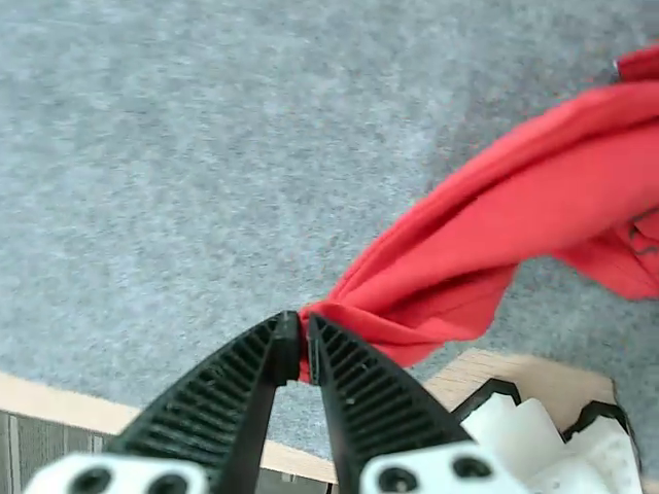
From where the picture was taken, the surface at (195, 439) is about 3.2 inches away.
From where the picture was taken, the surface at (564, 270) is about 8.9 inches away.
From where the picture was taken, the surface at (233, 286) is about 10.0 inches away.
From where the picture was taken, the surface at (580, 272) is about 8.8 inches away.
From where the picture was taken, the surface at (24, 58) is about 9.2 inches away.
